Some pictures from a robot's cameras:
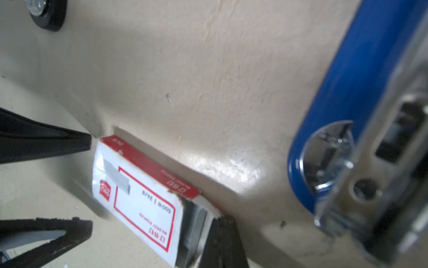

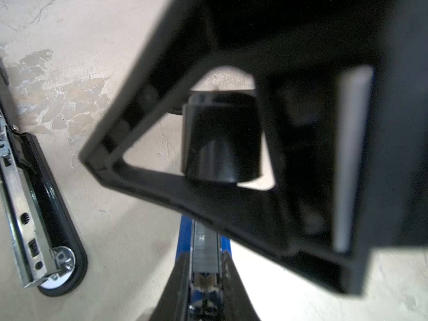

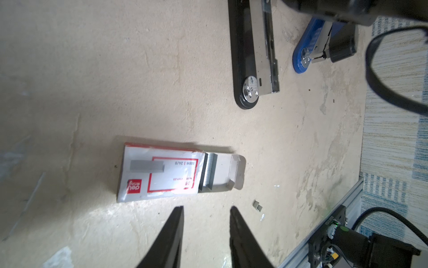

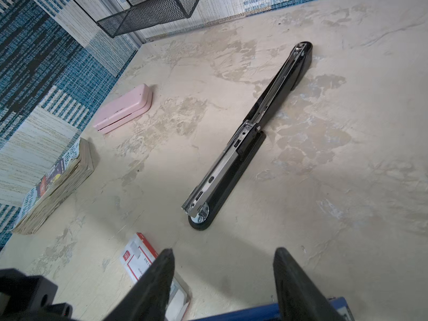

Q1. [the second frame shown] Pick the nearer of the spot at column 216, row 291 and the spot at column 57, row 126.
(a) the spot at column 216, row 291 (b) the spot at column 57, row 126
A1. (a) the spot at column 216, row 291

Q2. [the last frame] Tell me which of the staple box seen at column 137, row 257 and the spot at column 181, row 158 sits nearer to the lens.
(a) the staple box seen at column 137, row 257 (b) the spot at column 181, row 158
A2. (a) the staple box seen at column 137, row 257

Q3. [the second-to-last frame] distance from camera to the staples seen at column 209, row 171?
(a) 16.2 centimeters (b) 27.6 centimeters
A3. (a) 16.2 centimeters

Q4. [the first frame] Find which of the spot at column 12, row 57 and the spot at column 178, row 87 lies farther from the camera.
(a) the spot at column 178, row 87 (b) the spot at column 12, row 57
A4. (b) the spot at column 12, row 57

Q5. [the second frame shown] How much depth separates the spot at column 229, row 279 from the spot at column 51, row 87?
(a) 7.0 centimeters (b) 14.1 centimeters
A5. (b) 14.1 centimeters

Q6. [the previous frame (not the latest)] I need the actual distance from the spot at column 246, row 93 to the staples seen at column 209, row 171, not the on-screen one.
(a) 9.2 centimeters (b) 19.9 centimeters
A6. (a) 9.2 centimeters

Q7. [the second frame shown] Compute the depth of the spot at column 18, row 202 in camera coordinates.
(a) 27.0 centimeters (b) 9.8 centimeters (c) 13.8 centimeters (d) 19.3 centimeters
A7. (c) 13.8 centimeters

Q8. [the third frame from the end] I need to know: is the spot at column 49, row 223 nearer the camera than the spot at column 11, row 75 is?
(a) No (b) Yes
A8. (b) Yes

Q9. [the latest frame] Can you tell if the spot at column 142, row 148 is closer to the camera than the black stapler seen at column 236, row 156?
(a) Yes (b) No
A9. (b) No

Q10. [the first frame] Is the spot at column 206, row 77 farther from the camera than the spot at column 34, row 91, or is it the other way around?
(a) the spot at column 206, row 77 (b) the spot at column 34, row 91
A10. (b) the spot at column 34, row 91

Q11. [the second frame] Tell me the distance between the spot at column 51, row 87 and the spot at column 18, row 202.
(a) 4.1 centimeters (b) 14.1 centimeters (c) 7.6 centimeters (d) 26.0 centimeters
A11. (b) 14.1 centimeters

